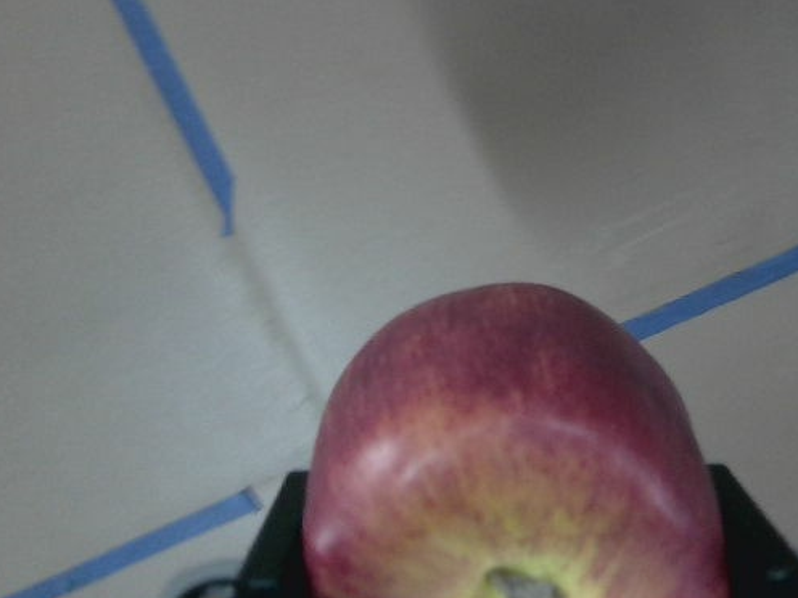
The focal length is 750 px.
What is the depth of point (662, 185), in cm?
27.1
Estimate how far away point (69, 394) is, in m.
0.29
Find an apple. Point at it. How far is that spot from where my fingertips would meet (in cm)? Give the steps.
Where the fingertips would meet: pixel (502, 501), depth ≈ 16.0 cm
Apple: pixel (510, 466), depth ≈ 12.3 cm
Ahead = object depth - fingertip depth = 12.3 - 16.0 = -3.7 cm
Right of the fingertips ≈ -0.2 cm
Down from the fingertips ≈ -1.9 cm
Total distance = sqrt(ahead^2 + right^2 + down^2) = sqrt((-3.7)^2 + (-0.2)^2 + (-1.9)^2) = 4.2 cm
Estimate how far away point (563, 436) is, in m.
0.12
